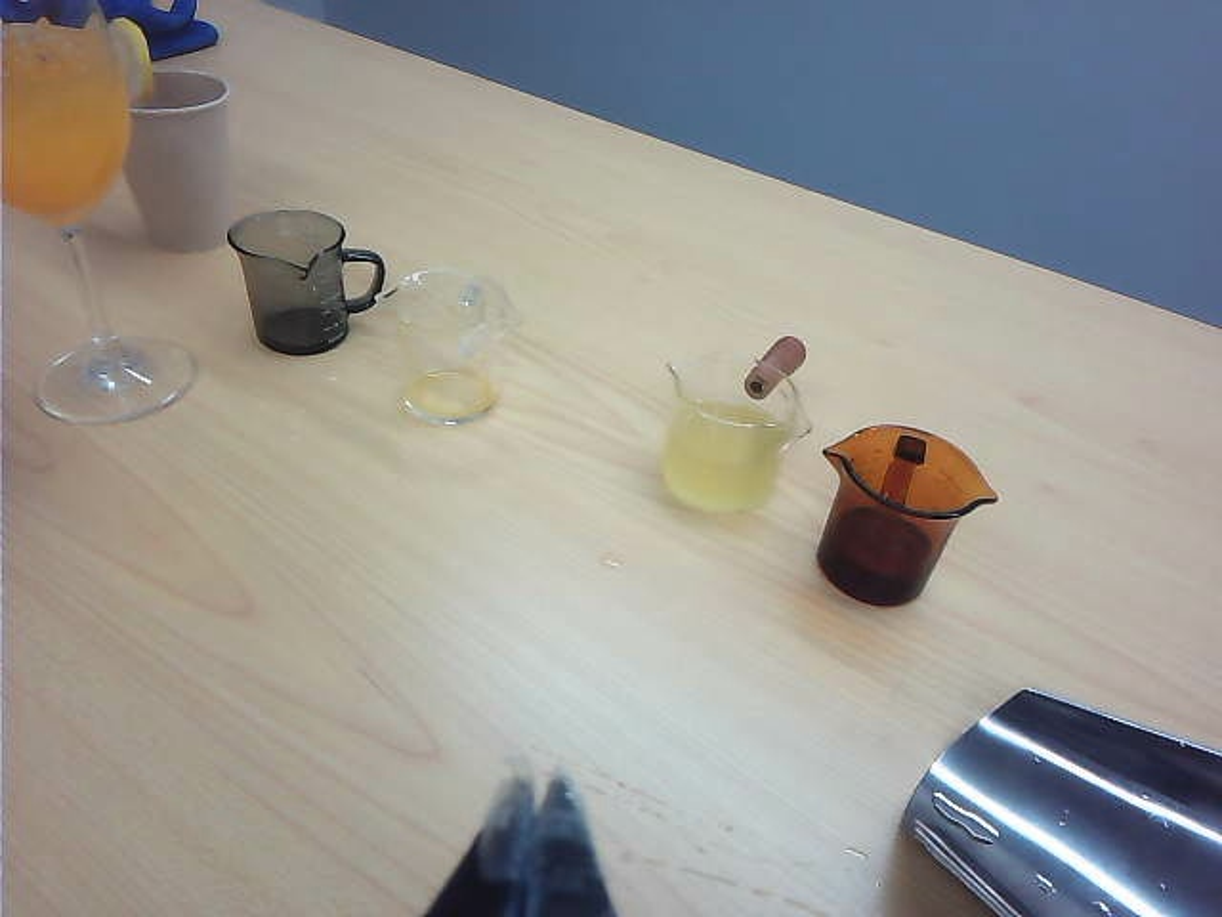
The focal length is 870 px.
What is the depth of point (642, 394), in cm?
49.3
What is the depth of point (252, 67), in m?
0.830
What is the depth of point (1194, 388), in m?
0.557
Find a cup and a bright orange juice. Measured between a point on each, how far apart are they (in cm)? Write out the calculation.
Cup: pixel (176, 170), depth ≈ 52.1 cm
Bright orange juice: pixel (65, 90), depth ≈ 34.5 cm
Difference in the image plane ≈ 5.2 cm
Depth difference = 52.1 - 34.5 = 17.6 cm
Distance = √(difference in the image plane² + depth difference²) = √(5.2² + 17.6²) = 18.4 cm
